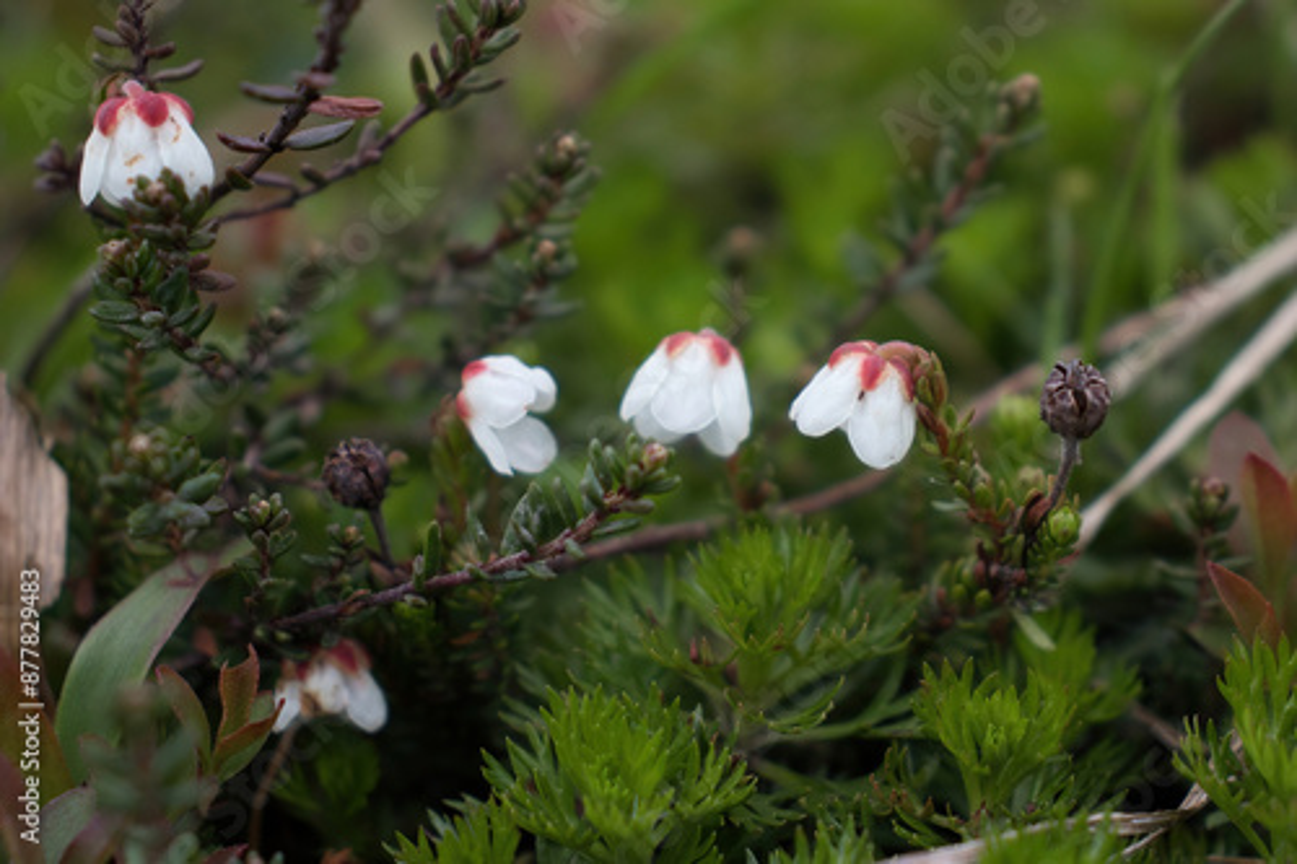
range to the brown seed capsule @ 1075,400:
10.4 centimetres.
depth reading for the white bell-shaped flower @ 691,393:
11.0 centimetres.
estimated 3D distance, the white bell-shaped flower @ 691,393 to the green leaf @ 125,649:
3.6 centimetres.
